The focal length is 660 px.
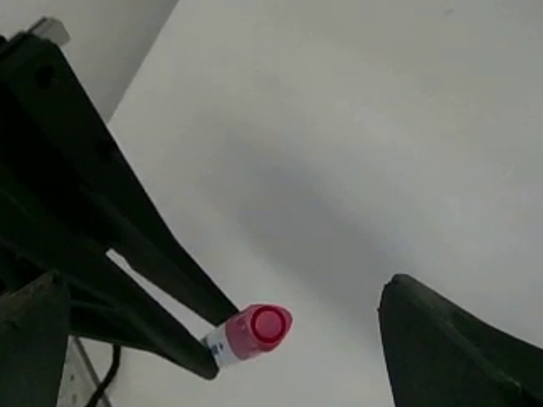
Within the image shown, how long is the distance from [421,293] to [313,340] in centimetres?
38.0

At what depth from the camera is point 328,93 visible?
56.1 cm

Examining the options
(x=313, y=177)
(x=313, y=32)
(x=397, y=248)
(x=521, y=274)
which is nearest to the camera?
(x=521, y=274)

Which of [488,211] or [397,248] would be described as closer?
[488,211]

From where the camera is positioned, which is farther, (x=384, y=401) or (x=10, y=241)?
(x=384, y=401)

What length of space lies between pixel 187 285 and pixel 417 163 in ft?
0.94

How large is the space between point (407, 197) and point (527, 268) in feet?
0.33

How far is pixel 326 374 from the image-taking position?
0.48m

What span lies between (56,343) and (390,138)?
39.9cm

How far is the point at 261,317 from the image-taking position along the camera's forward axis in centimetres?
18.3

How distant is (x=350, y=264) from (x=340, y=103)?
0.14 meters

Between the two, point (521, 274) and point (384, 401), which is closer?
point (521, 274)

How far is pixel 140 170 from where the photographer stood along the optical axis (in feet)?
2.37

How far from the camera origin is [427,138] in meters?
0.48

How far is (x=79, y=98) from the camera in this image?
21.9cm

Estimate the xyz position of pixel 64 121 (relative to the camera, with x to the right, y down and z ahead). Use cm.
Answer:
(-6.9, -2.7, 21.6)

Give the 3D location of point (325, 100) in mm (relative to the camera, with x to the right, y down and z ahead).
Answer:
(45, -87, 560)

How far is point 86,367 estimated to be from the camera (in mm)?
675

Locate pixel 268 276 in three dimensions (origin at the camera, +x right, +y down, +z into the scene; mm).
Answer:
(-3, 60, 549)

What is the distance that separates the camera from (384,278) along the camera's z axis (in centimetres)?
47.4

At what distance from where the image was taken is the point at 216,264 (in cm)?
59.6

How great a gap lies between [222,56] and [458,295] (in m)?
0.36

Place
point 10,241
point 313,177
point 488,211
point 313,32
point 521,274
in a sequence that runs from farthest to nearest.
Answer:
1. point 313,32
2. point 313,177
3. point 488,211
4. point 521,274
5. point 10,241
